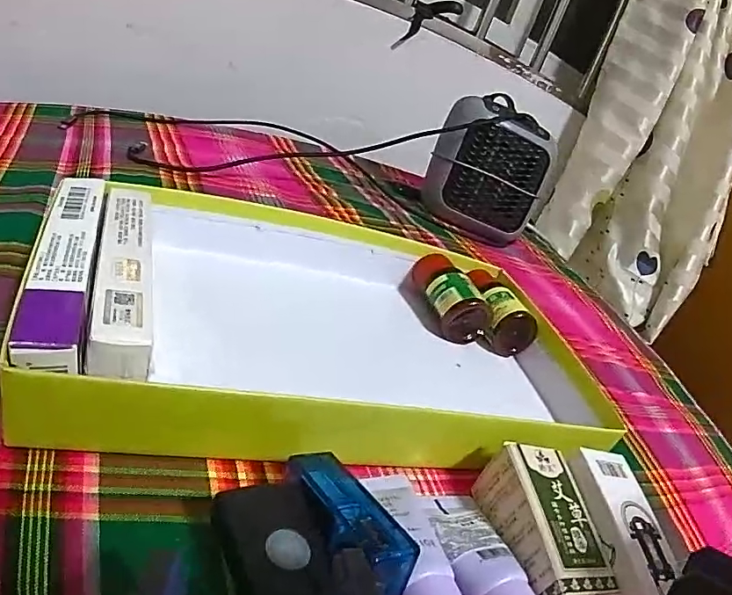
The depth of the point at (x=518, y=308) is 0.32 m.
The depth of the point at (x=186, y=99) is 0.69 m.
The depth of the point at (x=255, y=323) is 0.25 m.
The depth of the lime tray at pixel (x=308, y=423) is 0.18 m.
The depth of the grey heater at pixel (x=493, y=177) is 0.52 m.
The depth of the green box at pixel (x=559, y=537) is 0.17 m.
